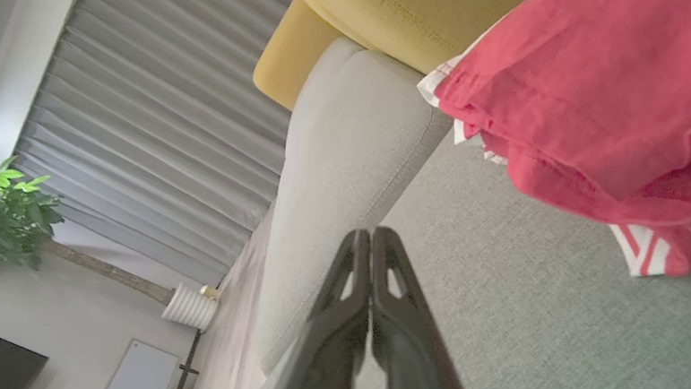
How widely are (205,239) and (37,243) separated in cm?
130.3

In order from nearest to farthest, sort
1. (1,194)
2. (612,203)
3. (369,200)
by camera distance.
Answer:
(612,203), (369,200), (1,194)

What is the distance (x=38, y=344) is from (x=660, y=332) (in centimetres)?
355.0

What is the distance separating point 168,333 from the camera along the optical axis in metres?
3.53

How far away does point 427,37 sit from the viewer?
52.8 cm

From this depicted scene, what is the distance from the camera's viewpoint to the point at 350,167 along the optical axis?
28.50 inches

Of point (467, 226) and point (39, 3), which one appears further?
point (39, 3)

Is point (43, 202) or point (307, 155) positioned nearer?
point (307, 155)

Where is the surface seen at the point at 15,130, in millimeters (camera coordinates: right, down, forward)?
(-2716, -528, 3725)

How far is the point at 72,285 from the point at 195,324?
96.6 centimetres

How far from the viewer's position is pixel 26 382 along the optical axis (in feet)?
8.37

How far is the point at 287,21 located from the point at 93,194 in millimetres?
2468

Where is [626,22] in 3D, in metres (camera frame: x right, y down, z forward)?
(0.098, -0.060, 0.148)

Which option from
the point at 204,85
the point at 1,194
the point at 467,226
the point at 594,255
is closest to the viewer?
the point at 594,255

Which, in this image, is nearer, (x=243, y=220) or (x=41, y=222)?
(x=41, y=222)

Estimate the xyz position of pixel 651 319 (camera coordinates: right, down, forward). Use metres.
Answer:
(0.113, 0.046, 0.156)

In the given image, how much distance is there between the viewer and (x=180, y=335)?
3.58 metres

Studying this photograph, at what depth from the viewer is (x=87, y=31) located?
356.0 cm

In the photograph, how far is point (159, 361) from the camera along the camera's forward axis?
111.88 inches

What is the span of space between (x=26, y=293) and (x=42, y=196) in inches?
28.14

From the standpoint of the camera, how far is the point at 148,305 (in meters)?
3.66

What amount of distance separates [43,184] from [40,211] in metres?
0.50

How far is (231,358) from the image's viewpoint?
2.40m
